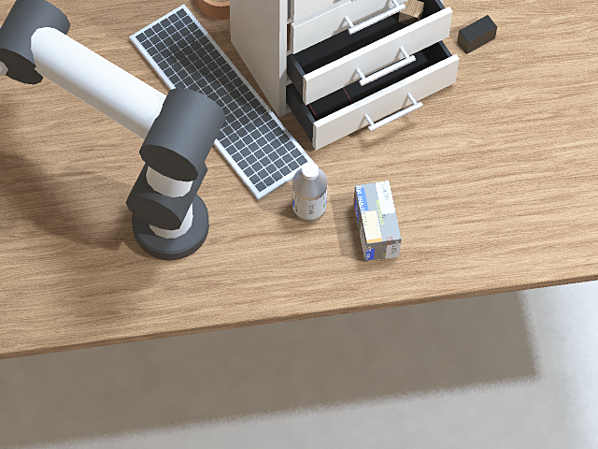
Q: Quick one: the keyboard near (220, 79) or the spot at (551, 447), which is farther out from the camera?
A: spot at (551, 447)
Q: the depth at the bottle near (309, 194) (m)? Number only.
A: 3.62
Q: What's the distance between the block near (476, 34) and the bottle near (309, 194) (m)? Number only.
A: 0.51
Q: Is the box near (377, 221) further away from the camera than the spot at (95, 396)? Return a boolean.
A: false
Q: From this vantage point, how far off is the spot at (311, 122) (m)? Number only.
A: 3.71
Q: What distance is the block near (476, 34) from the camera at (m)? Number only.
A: 3.85
